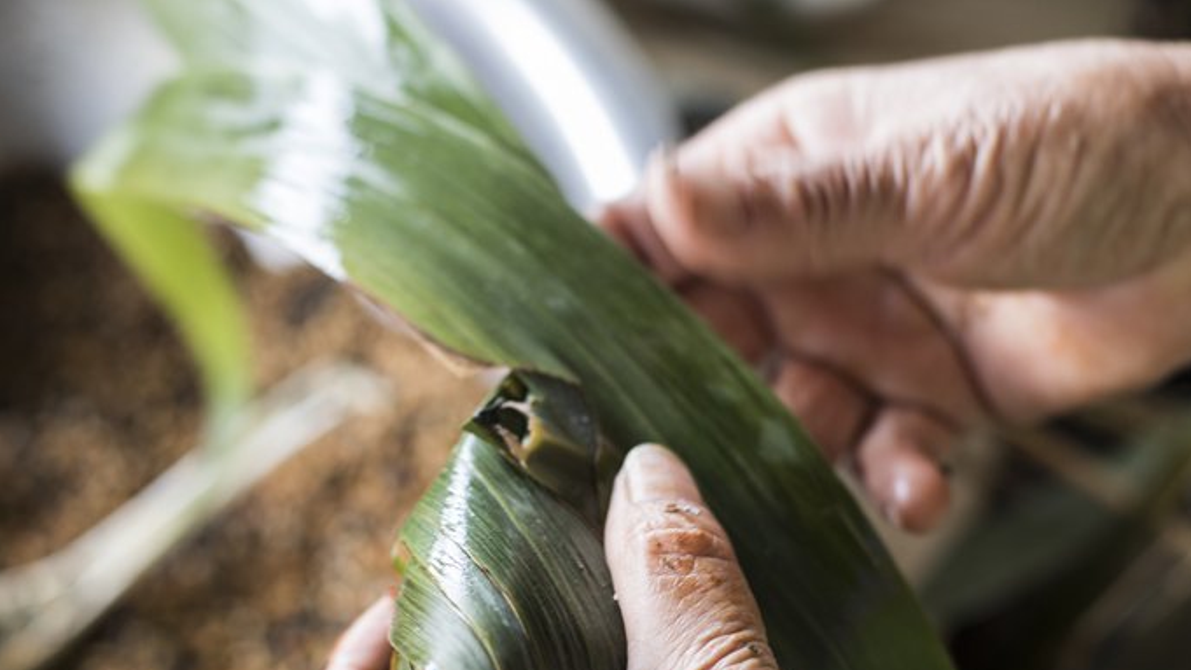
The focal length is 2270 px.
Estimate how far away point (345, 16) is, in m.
0.429
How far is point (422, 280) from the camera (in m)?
0.374
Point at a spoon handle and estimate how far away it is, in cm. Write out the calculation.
Pixel: (214, 481)
Edges: (67, 586), (361, 368)
Size in the image = sqrt((361 - 67)**2 + (586 - 368)**2) = 366 px
Actual size ~ 8.3 cm
Distance from the camera = focal length * actual size / size in the image = 2270 * 8.3 / 366 = 51.5 cm
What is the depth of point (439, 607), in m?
0.332
